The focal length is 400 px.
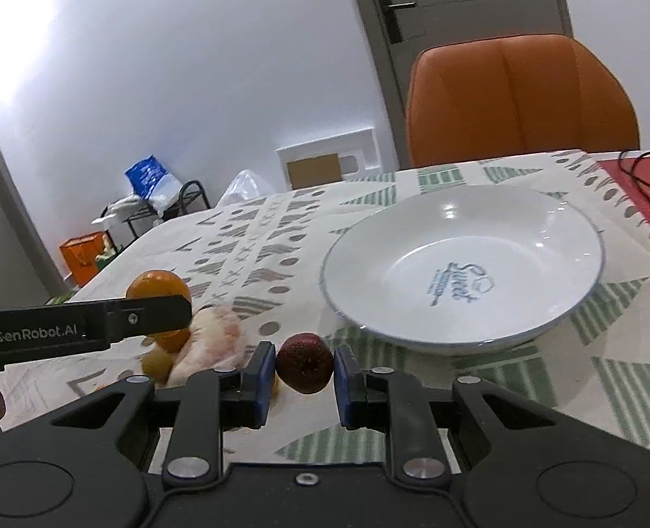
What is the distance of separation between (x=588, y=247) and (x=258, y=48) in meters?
1.717

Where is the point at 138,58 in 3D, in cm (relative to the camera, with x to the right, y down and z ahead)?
(-93.5, -104.4, 168.6)

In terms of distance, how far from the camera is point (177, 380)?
0.248 m

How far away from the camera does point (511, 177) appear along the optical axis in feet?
1.430

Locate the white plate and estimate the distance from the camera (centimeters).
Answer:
[565,310], 19.0 centimeters

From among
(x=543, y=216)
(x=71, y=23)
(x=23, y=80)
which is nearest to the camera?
(x=543, y=216)

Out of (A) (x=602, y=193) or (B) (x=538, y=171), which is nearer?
(A) (x=602, y=193)

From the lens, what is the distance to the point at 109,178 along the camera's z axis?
6.888ft

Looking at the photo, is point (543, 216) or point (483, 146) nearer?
point (543, 216)

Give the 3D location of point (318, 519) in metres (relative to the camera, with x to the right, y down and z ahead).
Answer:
(-0.001, 0.035, 0.047)

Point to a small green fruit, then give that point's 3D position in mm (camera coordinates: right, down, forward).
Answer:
(156, 362), at (-131, 78, 289)

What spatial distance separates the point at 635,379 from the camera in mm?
171

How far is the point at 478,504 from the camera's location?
0.154 feet

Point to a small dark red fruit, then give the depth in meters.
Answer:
[304, 362], 0.124 meters

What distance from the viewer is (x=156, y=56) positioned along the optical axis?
5.483 feet

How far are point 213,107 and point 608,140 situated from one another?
168.0 cm

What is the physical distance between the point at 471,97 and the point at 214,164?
152.9cm

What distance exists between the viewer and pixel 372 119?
1669 mm

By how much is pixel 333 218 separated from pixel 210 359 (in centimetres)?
24.3

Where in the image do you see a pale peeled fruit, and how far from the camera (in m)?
(213,345), 0.277 m

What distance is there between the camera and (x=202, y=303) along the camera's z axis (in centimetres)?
36.7
